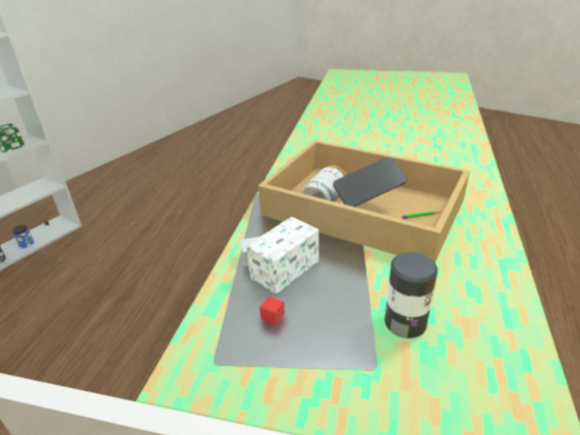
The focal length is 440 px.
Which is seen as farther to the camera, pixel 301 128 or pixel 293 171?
pixel 301 128

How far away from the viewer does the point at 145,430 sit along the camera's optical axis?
33.9 centimetres

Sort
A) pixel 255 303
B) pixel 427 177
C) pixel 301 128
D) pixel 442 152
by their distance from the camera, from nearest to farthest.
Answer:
pixel 255 303 → pixel 427 177 → pixel 442 152 → pixel 301 128

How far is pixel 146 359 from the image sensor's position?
1704mm

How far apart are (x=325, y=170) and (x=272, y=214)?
155mm

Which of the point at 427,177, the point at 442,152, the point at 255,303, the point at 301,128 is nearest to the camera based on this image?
the point at 255,303

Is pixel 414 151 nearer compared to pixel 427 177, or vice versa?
pixel 427 177

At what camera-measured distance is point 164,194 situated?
2.756 m

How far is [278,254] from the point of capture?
73.1 centimetres

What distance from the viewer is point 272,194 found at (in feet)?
3.011

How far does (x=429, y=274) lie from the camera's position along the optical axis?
60.7 centimetres

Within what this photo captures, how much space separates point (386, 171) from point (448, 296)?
0.301 m

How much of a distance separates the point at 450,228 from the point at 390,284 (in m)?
0.323

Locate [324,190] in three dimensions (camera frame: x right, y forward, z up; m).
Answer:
(0.072, 0.920, 0.056)

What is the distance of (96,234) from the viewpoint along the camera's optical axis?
2.416 m

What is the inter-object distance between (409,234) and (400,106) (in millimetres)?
832

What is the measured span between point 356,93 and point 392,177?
809mm

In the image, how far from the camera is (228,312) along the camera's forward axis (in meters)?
0.728

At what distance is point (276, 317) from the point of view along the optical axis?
692mm

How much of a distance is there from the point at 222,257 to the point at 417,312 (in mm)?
389

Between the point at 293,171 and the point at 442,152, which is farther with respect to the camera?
the point at 442,152

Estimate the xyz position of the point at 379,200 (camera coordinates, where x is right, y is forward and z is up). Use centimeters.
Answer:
(20.3, 99.5, 4.0)

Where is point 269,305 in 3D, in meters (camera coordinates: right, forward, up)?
(-0.032, 0.696, -0.141)
